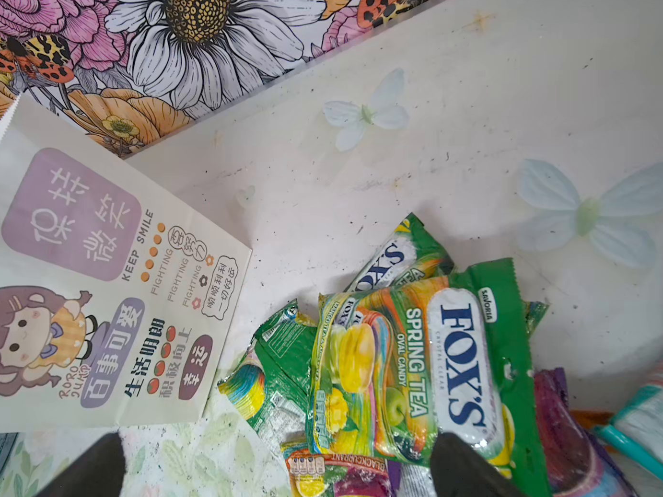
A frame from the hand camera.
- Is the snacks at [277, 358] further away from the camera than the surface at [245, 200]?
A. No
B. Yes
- A.
